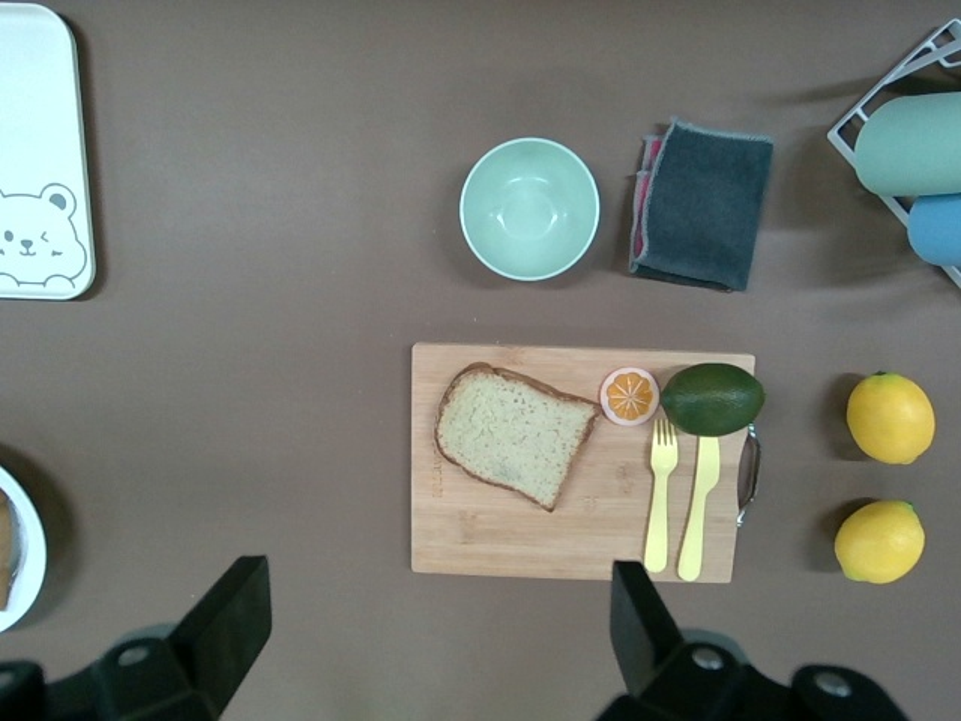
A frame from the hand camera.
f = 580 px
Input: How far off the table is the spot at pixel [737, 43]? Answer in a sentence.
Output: Its height is 0 mm.
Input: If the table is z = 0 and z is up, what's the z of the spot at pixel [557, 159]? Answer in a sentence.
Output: Its height is 40 mm.
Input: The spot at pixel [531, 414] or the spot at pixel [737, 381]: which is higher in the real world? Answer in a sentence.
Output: The spot at pixel [737, 381] is higher.
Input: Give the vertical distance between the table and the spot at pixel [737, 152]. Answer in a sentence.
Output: Its height is 17 mm.
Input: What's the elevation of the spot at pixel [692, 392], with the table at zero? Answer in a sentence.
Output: It's 65 mm up.
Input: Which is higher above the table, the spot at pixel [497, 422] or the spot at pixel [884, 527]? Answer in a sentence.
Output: The spot at pixel [884, 527] is higher.
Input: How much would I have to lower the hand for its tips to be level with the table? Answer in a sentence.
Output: The drop is 417 mm.
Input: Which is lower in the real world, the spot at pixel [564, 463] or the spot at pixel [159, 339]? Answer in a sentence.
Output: It's the spot at pixel [159, 339].
